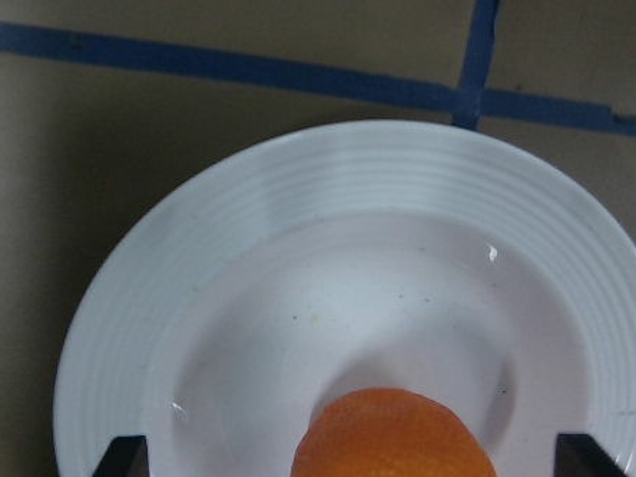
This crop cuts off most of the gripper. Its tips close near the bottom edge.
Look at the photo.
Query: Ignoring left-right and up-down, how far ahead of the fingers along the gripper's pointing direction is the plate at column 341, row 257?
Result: Roughly 0.080 meters ahead of the tips.
